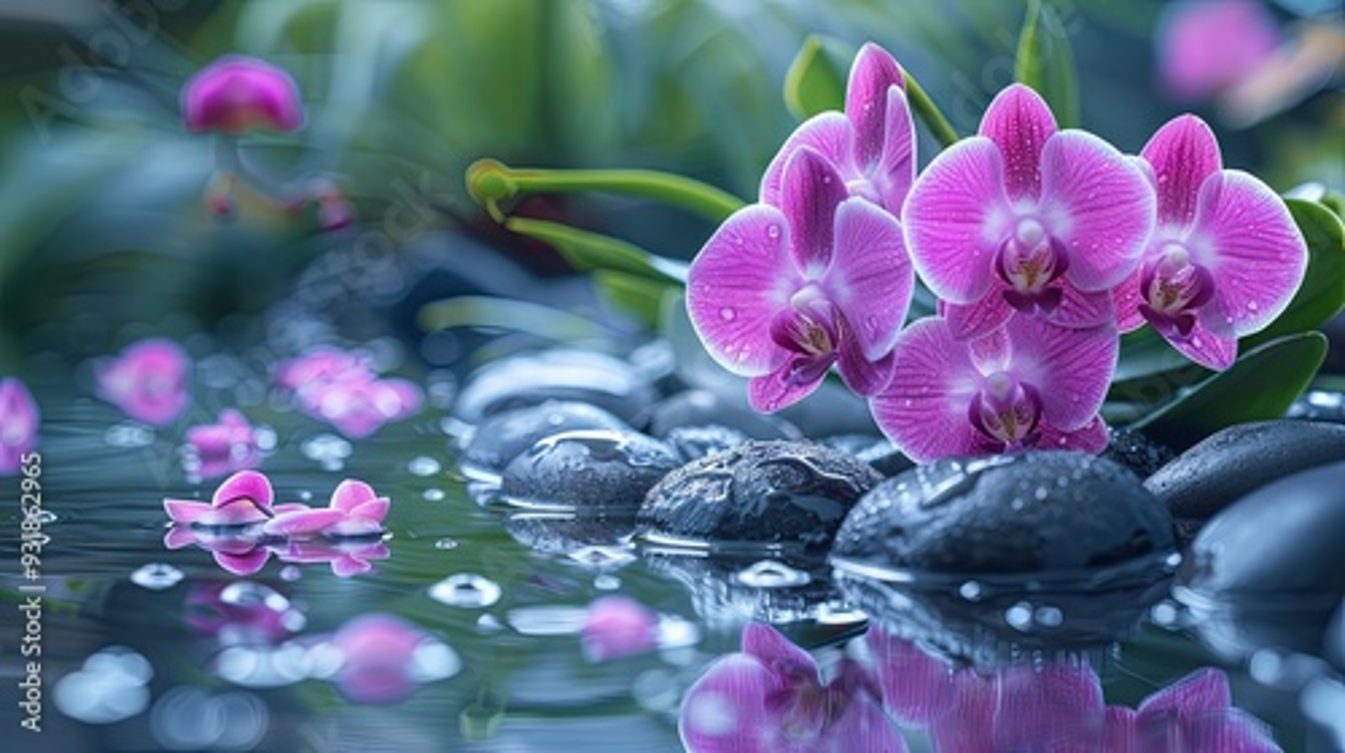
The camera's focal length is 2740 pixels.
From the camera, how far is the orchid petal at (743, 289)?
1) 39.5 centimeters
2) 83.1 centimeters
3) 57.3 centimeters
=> 2
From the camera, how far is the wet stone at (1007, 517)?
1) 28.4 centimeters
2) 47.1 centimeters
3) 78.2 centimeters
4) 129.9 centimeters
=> 3
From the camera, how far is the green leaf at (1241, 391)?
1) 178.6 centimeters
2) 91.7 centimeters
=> 2
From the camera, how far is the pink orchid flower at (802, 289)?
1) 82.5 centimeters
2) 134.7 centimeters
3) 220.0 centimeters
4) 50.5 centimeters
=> 1
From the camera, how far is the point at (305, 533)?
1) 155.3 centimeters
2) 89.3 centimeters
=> 2
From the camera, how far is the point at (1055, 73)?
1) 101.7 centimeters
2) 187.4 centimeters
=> 1
